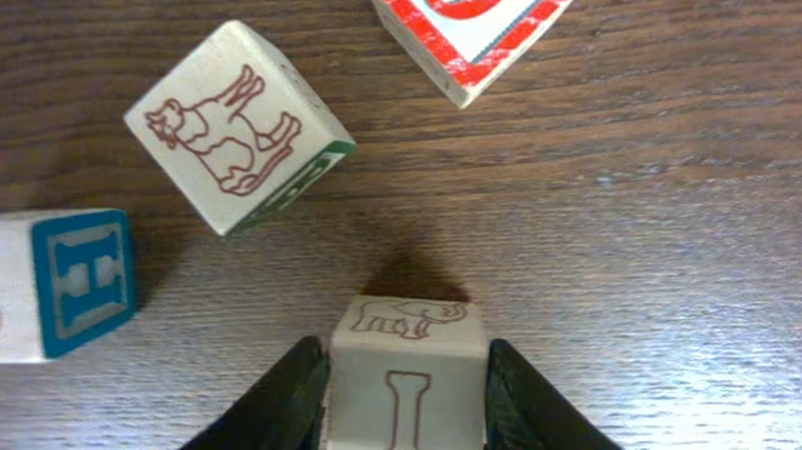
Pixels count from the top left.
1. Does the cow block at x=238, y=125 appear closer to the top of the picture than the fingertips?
yes
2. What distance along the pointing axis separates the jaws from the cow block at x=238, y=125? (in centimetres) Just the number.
1.3
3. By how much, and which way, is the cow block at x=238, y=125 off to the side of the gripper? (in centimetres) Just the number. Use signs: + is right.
-3.1
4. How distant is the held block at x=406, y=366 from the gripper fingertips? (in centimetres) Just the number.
0.8
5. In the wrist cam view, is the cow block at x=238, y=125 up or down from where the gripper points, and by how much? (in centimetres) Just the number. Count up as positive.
4.6
